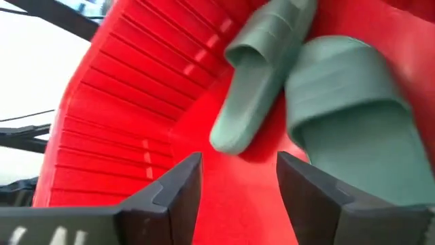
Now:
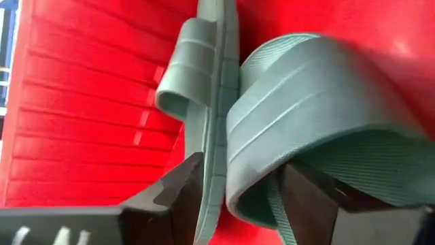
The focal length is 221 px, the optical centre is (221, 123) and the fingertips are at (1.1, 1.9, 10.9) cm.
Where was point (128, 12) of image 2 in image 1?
out of view
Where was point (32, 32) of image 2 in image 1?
out of view
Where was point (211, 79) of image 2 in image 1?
[282, 49]
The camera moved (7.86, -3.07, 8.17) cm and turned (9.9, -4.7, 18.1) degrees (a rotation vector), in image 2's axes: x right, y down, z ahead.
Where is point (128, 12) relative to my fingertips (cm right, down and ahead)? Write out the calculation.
Match in image 1: out of view, so can't triangulate
Depth ≈ 24.0 cm
Right of the camera ≈ -10.2 cm
Down from the camera ≈ -12.2 cm
From the fingertips = (right, down, depth) - fingertips = (-10.2, -12.2, 24.0) - (1.1, 1.9, 10.9) = (-11.3, -14.1, 13.1) cm
Between the fingers? no
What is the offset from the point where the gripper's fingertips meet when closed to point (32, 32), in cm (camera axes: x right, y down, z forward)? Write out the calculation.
Match in image 1: out of view, so can't triangulate
Depth ≈ 21.3 cm
Right of the camera ≈ -18.5 cm
Down from the camera ≈ -8.9 cm
From the fingertips = (right, down, depth) - fingertips = (-18.5, -8.9, 21.3) - (1.1, 1.9, 10.9) = (-19.6, -10.8, 10.4) cm
Between the fingers? no
